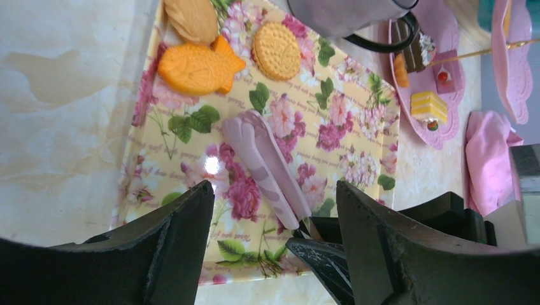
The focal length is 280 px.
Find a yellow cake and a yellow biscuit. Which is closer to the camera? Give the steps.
Yellow cake: pixel (428, 106), depth ≈ 37.6 cm
Yellow biscuit: pixel (276, 47), depth ≈ 22.3 cm
Compare the depths: 22.3 < 37.6
Answer: yellow biscuit
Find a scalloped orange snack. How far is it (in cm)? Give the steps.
Pixel: (197, 68)
Endpoints: (196, 45), (207, 93)
Span in the image = √((207 - 196)² + (93 - 45)²) = 49 px
True span ≈ 3.2 cm
Distance = focal length × true span / span in the image = 280 × 3.2 / 49 = 18.3 cm
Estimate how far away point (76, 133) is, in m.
0.15
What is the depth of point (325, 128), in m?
0.27
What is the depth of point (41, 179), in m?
0.14
